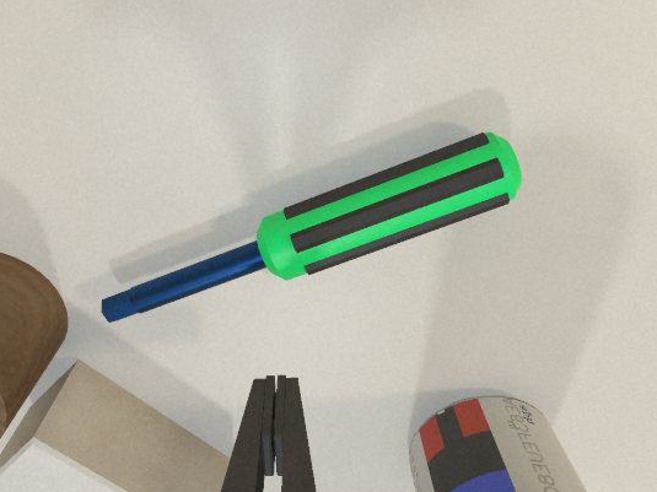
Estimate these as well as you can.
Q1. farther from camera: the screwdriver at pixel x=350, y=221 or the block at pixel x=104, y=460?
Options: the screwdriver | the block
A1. the block

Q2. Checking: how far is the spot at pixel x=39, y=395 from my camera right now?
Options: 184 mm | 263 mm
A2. 184 mm

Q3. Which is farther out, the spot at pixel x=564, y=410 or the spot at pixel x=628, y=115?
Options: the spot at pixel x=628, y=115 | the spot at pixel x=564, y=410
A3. the spot at pixel x=564, y=410

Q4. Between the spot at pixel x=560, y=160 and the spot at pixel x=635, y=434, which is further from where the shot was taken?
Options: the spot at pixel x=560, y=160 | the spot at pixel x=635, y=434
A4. the spot at pixel x=635, y=434

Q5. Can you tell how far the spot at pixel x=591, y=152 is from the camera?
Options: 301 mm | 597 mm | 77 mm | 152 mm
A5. 152 mm

